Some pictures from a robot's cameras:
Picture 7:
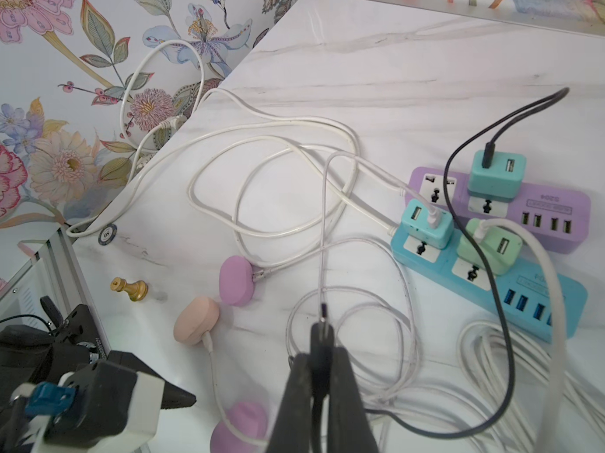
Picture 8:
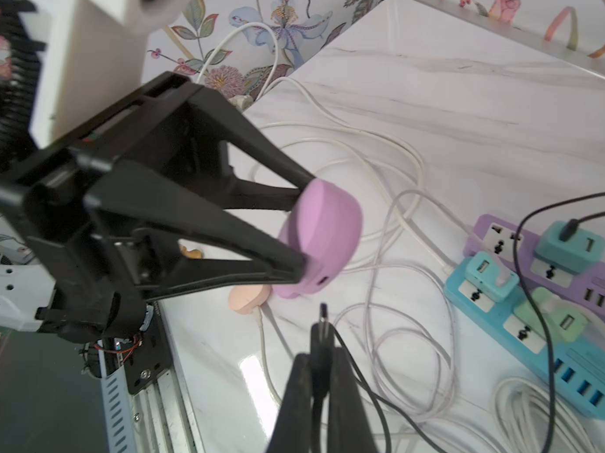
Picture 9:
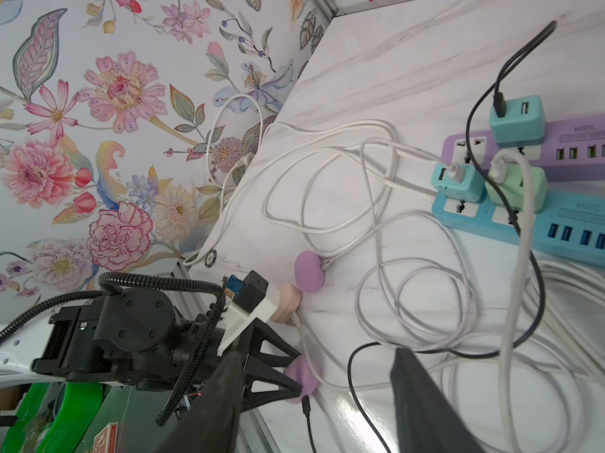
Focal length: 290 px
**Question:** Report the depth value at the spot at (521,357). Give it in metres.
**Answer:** Estimated at 0.266 m.

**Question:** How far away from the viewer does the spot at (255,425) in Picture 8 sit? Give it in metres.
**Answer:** Its depth is about 0.369 m.

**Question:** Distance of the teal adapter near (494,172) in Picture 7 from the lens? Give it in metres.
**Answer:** It's 0.253 m away.

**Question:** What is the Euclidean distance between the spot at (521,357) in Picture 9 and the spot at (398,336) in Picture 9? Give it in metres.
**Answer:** That's roughly 0.116 m.

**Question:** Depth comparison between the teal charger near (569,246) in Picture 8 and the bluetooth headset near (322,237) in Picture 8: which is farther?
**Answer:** My answer is the teal charger.

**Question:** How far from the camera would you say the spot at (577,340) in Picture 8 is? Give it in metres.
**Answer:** I'd say 0.272 m.

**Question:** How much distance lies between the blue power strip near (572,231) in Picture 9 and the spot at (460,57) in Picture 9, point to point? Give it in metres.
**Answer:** Straight line: 0.297 m.

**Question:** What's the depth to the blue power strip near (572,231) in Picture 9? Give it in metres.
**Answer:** About 0.247 m.

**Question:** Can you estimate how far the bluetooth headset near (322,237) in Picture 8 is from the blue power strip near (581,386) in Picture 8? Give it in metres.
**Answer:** approx 0.309 m

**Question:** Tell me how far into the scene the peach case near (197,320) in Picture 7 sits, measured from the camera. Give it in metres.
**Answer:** Around 0.379 m.

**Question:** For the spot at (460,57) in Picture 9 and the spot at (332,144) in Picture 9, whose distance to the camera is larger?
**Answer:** I think the spot at (332,144) in Picture 9.

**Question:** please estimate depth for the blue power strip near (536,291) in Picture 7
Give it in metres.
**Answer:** Looks like 0.249 m.

